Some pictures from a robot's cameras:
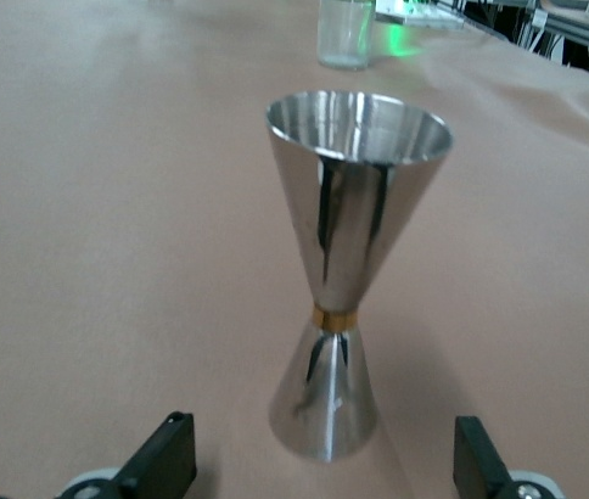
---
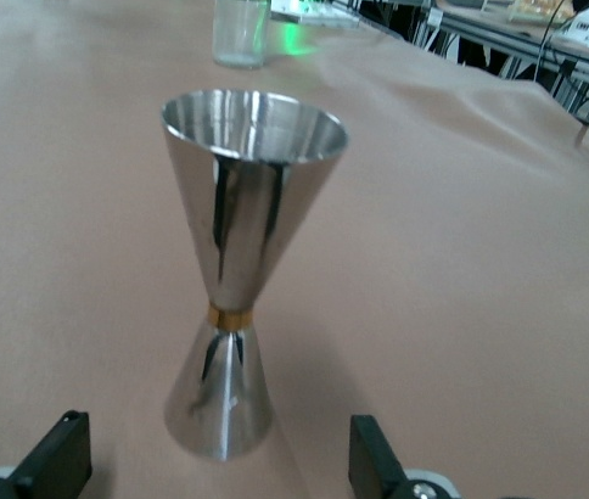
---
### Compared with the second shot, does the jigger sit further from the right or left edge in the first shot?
Left.

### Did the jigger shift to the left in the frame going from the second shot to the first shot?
No.

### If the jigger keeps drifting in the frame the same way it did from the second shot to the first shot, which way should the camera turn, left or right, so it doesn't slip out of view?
Right.

